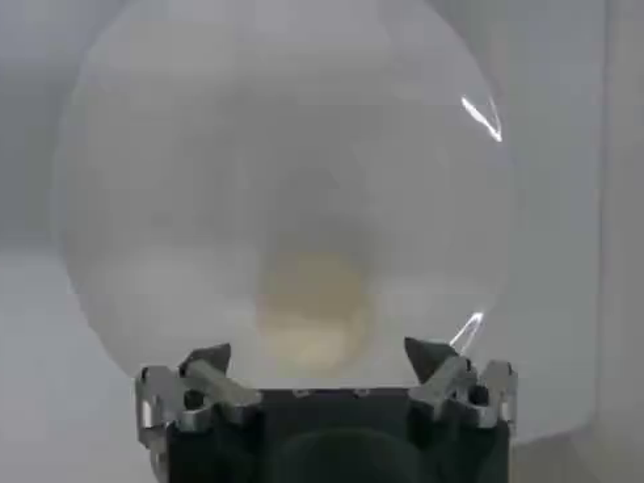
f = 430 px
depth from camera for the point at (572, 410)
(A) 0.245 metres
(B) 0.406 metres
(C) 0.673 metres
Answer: (B)
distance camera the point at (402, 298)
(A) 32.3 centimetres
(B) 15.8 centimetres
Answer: (A)
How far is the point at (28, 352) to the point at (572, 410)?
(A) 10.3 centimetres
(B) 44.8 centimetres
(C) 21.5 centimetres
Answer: (B)
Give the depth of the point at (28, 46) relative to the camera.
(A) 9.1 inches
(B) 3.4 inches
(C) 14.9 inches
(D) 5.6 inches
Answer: (A)
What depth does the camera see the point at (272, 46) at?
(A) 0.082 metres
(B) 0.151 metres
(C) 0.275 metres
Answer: (C)
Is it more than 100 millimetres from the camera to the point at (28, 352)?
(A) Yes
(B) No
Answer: (A)
